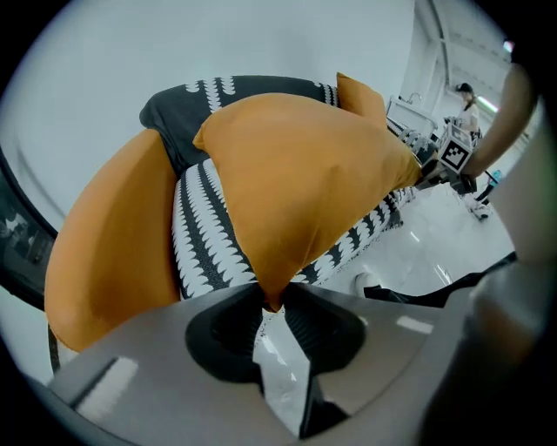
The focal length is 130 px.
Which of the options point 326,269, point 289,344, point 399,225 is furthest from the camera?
point 289,344

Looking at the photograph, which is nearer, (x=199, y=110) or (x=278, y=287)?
(x=278, y=287)

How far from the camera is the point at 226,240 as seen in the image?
0.765 ft

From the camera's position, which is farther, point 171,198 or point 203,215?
point 171,198

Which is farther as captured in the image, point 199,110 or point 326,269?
point 199,110

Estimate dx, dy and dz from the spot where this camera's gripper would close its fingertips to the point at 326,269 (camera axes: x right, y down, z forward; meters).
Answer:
(0.096, 0.046, 0.148)

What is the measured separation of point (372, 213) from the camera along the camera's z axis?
11.87 inches

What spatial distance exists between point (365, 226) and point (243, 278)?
0.29 meters

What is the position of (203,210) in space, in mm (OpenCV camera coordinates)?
(-171, -27, 280)

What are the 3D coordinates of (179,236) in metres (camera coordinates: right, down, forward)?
(-0.211, 0.031, 0.246)

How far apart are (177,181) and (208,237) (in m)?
0.33

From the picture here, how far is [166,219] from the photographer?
26.0cm

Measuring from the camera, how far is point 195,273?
0.662 ft

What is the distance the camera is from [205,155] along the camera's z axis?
461 mm

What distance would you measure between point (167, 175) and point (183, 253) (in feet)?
0.93

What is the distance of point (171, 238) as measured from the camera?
0.843 ft

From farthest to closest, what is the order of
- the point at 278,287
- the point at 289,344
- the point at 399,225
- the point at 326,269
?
the point at 289,344
the point at 399,225
the point at 326,269
the point at 278,287

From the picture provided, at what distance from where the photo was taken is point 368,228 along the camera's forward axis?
0.959 feet

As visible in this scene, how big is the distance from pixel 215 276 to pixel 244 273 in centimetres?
5.0

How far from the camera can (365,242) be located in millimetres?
303

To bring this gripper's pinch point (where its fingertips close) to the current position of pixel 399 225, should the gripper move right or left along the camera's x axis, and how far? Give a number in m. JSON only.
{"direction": "right", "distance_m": 0.363}

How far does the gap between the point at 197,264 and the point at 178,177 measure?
0.39 meters

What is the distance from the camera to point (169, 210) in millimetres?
290

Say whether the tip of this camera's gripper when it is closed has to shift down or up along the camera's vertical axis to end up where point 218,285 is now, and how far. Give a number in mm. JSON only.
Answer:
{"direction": "down", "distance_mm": 48}

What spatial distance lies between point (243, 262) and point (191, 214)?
0.18 metres

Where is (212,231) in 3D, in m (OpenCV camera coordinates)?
(-0.128, 0.018, 0.246)

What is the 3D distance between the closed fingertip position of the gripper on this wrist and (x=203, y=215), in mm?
246
